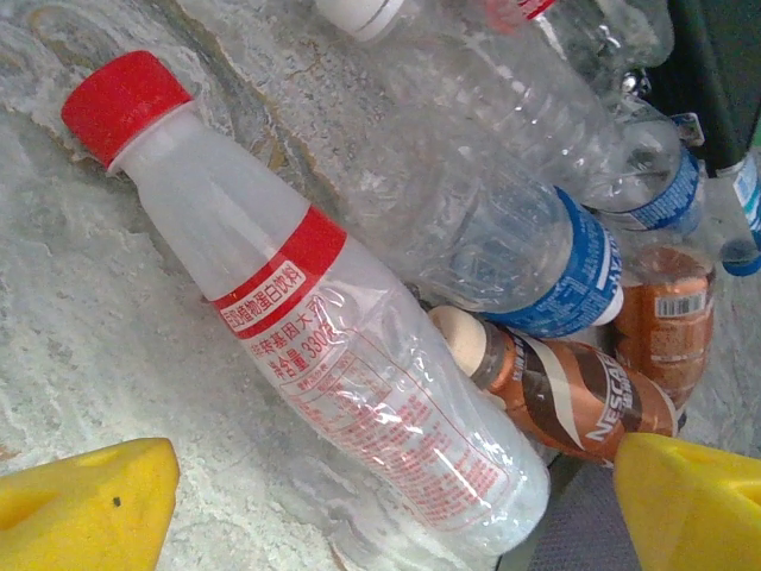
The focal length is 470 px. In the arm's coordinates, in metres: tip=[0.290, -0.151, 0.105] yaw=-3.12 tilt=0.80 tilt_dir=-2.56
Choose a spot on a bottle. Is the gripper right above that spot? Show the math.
Bottle: at (328, 326)
Going straight down, the gripper lands at: (221, 376)
Gap right in the image: about 0.014 m
Gap up in the image: about 0.022 m
Image right, in the arm's axes = (cos(yaw), sin(yaw)) = (cos(-3.12), sin(-3.12)) = (-1.000, -0.022)
Image up, in the arm's axes = (-sin(yaw), cos(yaw)) = (0.022, -1.000)
Move = gap right * image right + gap up * image up = 0.014 * (-1.000, -0.022) + 0.022 * (0.022, -1.000) = (-0.014, -0.022) m
New position = tip + move = (0.290, -0.151) + (-0.014, -0.022) = (0.276, -0.173) m
Length of the move = sqrt((-0.014)^2 + (-0.022)^2) = 0.026 m
Lined up (within 0.02 m)? 0.026 >= 0.02, so no
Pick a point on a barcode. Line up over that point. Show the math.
Barcode: at (691, 303)
Going straight down, the gripper lands at: (221, 376)
Gap right in the image: about 0.258 m
Gap up in the image: about 0.013 m
Image right, in the arm's axes = (cos(yaw), sin(yaw)) = (cos(-3.12), sin(-3.12)) = (-1.000, -0.022)
Image up, in the arm's axes = (-sin(yaw), cos(yaw)) = (0.022, -1.000)
Move = gap right * image right + gap up * image up = 0.258 * (-1.000, -0.022) + 0.013 * (0.022, -1.000) = (-0.258, -0.019) m
New position = tip + move = (0.290, -0.151) + (-0.258, -0.019) = (0.032, -0.170) m
Length of the move = sqrt((-0.258)^2 + (-0.019)^2) = 0.259 m
Lined up already (within 0.02 m)? 0.259 >= 0.02, so no
